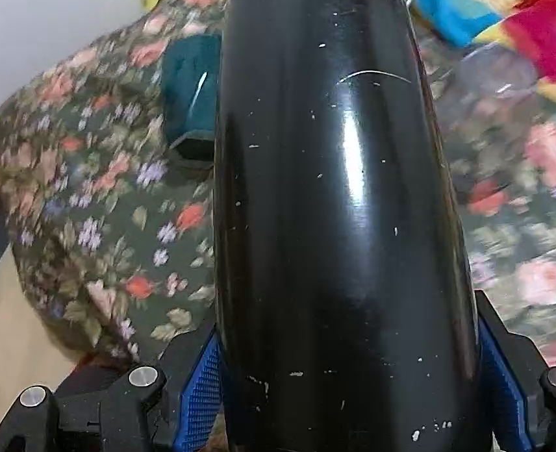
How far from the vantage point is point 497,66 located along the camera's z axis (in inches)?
7.62

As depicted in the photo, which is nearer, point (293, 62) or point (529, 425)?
point (529, 425)

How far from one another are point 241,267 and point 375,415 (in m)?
0.04

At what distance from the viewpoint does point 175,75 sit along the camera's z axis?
27.4 centimetres

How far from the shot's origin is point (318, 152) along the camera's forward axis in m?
0.08

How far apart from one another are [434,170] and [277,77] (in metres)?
0.04

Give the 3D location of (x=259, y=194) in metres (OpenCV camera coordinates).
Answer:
(-0.004, -0.006, 0.082)

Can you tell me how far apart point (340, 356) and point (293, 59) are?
0.208 ft

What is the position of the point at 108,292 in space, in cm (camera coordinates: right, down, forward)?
(-12.5, 4.9, 27.4)

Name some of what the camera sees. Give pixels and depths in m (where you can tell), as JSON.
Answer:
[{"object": "clear glass", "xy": [493, 77]}, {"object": "black flask", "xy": [334, 184], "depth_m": 0.076}]

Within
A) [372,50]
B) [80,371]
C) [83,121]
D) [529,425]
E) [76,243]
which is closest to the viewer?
[529,425]

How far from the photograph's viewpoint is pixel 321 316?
2.78 inches

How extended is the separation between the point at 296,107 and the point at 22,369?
62.9 cm

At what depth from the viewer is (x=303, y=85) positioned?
8.3 centimetres

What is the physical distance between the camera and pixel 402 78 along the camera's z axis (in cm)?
8.6

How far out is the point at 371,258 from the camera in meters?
0.07

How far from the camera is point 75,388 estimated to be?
0.35 m
